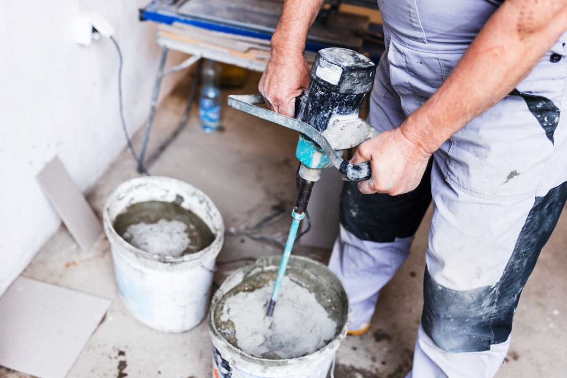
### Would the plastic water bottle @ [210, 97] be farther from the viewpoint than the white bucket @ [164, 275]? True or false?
true

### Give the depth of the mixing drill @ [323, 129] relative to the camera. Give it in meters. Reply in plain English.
The depth is 1.20 meters.

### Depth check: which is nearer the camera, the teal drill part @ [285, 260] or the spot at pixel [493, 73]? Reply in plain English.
The closer one is the spot at pixel [493, 73].

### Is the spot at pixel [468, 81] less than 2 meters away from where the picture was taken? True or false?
true

